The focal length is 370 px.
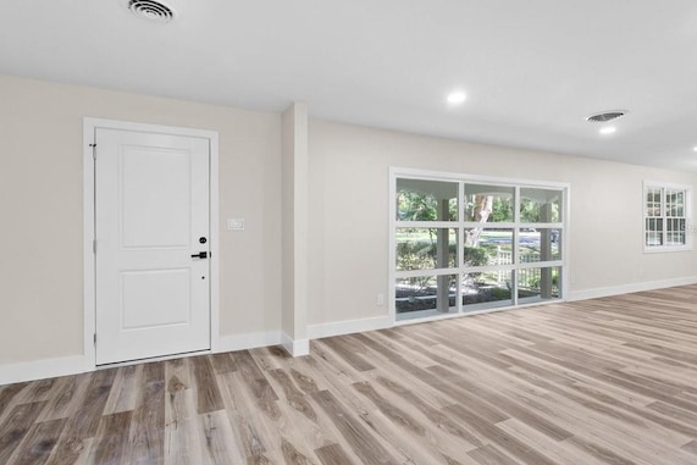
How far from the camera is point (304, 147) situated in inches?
146

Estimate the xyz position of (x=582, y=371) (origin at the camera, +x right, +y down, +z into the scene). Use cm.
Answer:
(204, 121, 323)

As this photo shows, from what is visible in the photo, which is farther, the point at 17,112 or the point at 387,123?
the point at 387,123

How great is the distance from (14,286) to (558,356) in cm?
481

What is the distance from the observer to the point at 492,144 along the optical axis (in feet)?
17.8

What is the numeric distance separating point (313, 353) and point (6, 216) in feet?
9.21

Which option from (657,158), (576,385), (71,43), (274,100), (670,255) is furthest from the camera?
(670,255)

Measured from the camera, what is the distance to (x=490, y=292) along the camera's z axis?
5671 mm

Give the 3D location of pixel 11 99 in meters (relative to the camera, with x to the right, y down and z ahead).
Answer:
(-2.69, -1.07, 2.99)

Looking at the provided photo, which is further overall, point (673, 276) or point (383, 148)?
point (673, 276)

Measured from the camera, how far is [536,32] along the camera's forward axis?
231 centimetres

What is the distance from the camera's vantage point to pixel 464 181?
526 cm

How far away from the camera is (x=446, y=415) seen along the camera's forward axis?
2482 mm

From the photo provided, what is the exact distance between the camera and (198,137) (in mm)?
3640

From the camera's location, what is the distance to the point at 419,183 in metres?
4.98

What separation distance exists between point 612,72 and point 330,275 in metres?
3.21

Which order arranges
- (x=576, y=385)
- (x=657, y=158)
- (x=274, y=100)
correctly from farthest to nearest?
1. (x=657, y=158)
2. (x=274, y=100)
3. (x=576, y=385)

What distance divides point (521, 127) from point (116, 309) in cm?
477

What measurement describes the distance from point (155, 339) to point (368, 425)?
2.25m

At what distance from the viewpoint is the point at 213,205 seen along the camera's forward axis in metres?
3.69

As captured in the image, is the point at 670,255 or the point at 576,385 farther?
the point at 670,255

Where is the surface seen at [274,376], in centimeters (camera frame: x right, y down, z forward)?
(-62, 120, 314)

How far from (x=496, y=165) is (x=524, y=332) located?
2446 mm
